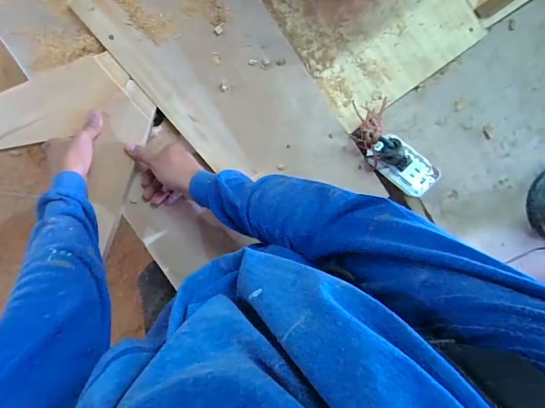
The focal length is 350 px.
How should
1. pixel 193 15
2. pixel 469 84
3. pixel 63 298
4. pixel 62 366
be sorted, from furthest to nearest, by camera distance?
pixel 469 84 > pixel 193 15 > pixel 63 298 > pixel 62 366

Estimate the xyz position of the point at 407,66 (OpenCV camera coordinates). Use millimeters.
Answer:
(234, -243, 633)

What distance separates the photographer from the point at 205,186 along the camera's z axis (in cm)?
48.7

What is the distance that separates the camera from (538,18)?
651mm

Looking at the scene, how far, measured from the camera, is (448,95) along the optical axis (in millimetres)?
662

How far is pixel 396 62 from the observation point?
0.630 m

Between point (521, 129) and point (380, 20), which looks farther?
point (521, 129)

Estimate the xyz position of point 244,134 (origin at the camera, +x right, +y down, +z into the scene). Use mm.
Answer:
(-49, -122, 603)

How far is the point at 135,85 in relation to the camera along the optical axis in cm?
55.0

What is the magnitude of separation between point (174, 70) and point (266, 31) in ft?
0.556

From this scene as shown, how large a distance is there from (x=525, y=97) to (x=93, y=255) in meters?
0.759

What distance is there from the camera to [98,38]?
528 millimetres

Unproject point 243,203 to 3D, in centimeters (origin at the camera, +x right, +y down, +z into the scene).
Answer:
(-3.9, -0.2, 46.4)

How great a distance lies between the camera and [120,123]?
54.1cm

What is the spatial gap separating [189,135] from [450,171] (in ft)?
1.577

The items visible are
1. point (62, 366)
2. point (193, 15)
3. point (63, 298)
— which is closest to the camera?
point (62, 366)

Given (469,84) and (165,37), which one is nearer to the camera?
(165,37)

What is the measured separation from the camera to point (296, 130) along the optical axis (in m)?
0.614

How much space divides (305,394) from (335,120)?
49.4 centimetres

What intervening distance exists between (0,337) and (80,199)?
19.1 cm

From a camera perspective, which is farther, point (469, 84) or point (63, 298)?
point (469, 84)

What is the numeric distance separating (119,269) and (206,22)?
41.25 inches

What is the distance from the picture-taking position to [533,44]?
0.659 meters
